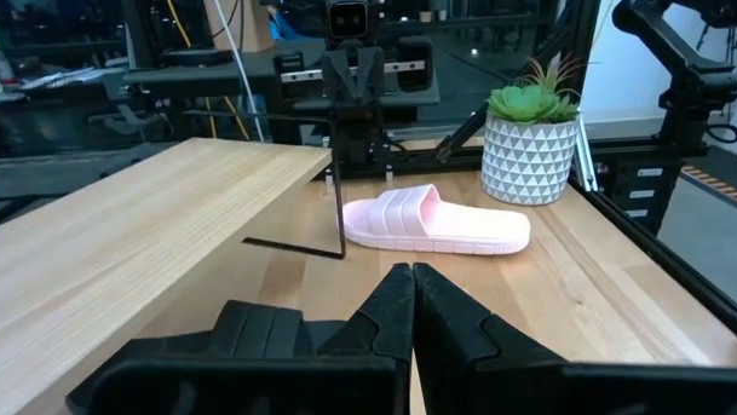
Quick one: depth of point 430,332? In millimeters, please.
80 millimetres.

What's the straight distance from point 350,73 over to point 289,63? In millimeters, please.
83 millimetres.

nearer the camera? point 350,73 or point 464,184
Point 350,73.

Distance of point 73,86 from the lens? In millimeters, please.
1985 millimetres.

